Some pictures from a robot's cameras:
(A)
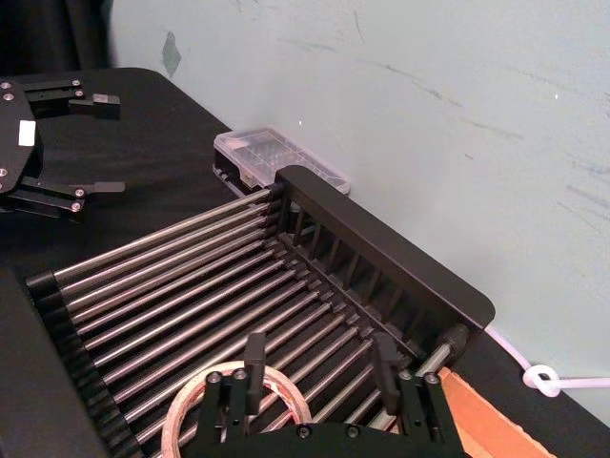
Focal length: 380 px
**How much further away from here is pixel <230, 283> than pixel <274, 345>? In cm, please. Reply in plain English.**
Subtracting the depth of pixel <274, 345> from that of pixel <230, 283> gives 4.8 cm.

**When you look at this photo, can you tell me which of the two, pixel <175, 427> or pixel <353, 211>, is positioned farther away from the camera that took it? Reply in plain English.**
Depth comparison of pixel <175, 427> and pixel <353, 211>: the farther is pixel <353, 211>.

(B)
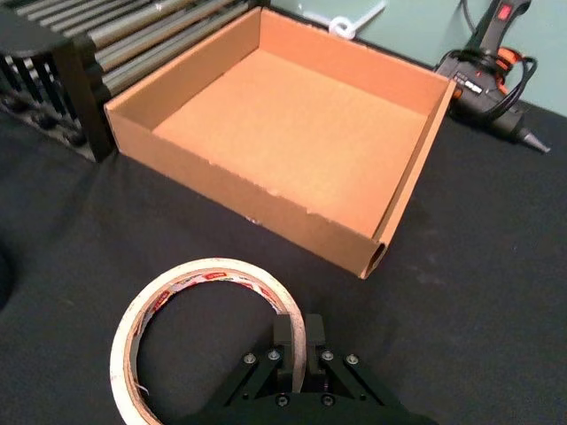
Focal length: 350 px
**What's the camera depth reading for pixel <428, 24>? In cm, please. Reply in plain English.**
From the lens, pixel <428, 24> is about 36.2 cm away.

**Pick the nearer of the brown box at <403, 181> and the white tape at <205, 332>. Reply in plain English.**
The brown box at <403, 181> and the white tape at <205, 332> differ in depth, and the closer of them is the white tape.

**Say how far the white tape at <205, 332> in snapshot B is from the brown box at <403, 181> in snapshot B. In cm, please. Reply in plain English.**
The segment joining the white tape at <205, 332> in snapshot B and the brown box at <403, 181> in snapshot B has a length of 15.7 cm.

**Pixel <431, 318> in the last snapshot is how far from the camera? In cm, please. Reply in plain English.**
Along the camera's viewing axis, pixel <431, 318> in the last snapshot is 20.3 cm out.

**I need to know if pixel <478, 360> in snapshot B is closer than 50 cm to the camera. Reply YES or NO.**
YES

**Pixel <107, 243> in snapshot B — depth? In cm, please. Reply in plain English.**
The distance from the camera to pixel <107, 243> in snapshot B is 20.9 cm.

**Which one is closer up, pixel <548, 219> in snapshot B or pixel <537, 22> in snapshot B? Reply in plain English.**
Weighing pixel <548, 219> in snapshot B against pixel <537, 22> in snapshot B for camera distance, the nearer is pixel <548, 219> in snapshot B.

